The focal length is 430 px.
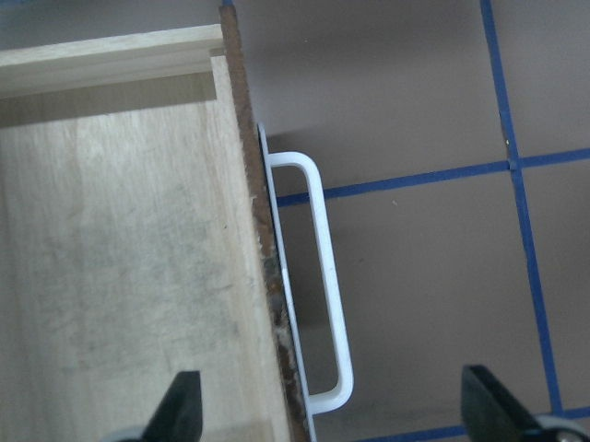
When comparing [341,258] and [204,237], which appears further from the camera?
[341,258]

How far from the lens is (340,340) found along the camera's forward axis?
0.893 feet

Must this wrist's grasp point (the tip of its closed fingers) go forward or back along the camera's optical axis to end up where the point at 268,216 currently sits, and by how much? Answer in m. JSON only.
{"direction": "forward", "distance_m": 0.072}

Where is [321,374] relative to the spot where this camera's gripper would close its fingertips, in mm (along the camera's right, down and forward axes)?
(12, 87, 247)

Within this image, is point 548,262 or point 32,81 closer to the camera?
point 32,81

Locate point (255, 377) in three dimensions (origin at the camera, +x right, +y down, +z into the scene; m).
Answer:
(-0.028, 0.108, 0.300)

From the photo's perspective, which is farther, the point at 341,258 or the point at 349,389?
the point at 341,258

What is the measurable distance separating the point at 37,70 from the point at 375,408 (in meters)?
0.385

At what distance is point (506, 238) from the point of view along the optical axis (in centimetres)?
40.1

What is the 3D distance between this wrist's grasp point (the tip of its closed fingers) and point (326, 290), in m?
0.112

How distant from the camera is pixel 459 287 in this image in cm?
40.2

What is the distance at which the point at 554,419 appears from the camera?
1.314 feet

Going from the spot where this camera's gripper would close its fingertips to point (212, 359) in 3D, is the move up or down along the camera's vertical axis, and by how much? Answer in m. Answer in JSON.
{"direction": "down", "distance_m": 0.038}

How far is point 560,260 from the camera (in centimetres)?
39.9

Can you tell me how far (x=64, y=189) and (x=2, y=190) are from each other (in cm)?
4.0

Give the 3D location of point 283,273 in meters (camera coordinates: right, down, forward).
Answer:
(-0.008, 0.030, 0.251)

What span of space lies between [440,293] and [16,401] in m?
0.350

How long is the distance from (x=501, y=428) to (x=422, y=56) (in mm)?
361

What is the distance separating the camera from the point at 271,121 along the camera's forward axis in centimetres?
40.6

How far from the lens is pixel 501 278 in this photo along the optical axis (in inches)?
15.79

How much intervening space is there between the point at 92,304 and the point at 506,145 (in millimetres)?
375

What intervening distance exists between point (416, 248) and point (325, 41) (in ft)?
0.698

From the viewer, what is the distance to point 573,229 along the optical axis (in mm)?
399

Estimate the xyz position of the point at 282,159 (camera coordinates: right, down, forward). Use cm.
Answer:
(-0.8, -3.8, 26.2)

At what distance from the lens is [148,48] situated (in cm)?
25.4
